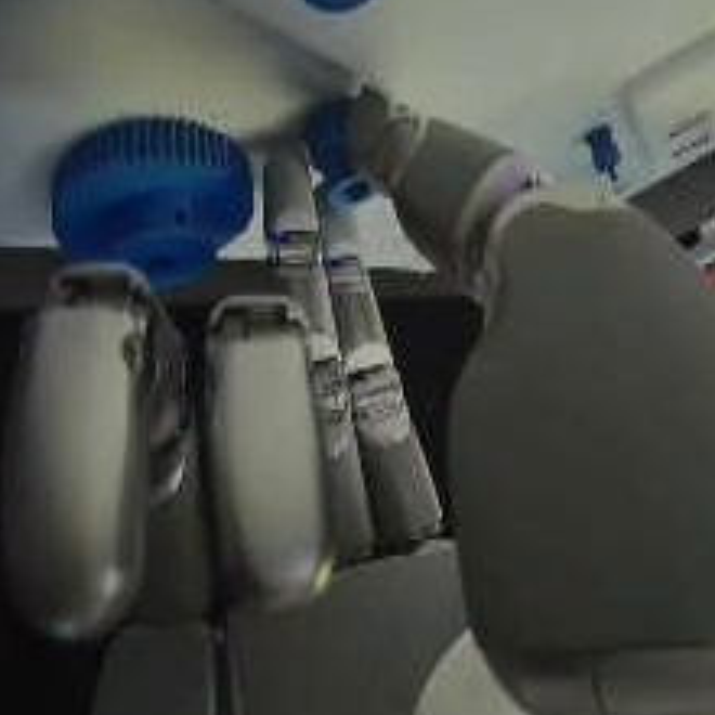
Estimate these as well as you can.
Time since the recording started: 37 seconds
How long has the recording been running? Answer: 37 seconds
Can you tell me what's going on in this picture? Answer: A grey robotic hand reaches over a pale surface, pinching a small blue part near a larger blue gear.
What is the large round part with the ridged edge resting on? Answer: A white surface
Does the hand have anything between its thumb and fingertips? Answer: Yes, it is pinching a small blue part.
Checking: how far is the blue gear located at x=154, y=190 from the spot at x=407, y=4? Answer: 7.4 cm.
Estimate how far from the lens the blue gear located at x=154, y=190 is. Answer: 10.8 cm.
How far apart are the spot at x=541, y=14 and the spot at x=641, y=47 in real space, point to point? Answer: 5.3 cm.
